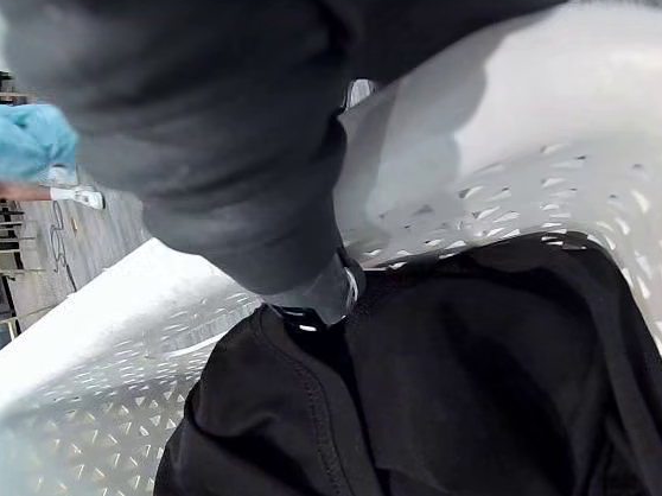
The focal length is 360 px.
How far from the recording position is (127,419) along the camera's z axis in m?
0.204

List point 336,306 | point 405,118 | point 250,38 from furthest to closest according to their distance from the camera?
point 336,306 > point 405,118 > point 250,38

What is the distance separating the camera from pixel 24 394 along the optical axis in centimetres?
14.4

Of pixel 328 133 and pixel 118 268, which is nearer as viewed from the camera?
pixel 328 133

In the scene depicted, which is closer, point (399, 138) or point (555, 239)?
point (399, 138)

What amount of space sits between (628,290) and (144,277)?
0.143 m

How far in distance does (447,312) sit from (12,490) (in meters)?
0.207

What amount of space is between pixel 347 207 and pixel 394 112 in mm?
21

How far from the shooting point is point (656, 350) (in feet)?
0.347

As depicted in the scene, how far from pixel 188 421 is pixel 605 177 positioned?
0.519 ft

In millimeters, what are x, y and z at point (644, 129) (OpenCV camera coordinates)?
(51, -19, 59)

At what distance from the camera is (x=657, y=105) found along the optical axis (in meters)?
0.055

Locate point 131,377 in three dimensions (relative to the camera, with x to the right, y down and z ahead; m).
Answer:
(-0.108, 0.070, 0.189)

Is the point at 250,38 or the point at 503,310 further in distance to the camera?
the point at 503,310

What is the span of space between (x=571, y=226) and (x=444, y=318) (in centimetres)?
4.8

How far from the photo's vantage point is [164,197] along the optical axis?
5.4 cm

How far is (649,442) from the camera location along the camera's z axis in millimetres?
100

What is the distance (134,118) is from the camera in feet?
0.141

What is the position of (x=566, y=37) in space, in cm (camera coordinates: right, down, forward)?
(3.5, -3.1, 5.5)

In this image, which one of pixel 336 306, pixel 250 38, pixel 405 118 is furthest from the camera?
pixel 336 306

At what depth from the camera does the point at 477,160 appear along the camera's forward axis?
0.065m

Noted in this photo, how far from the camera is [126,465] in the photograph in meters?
0.197

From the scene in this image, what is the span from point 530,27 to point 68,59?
0.063 metres
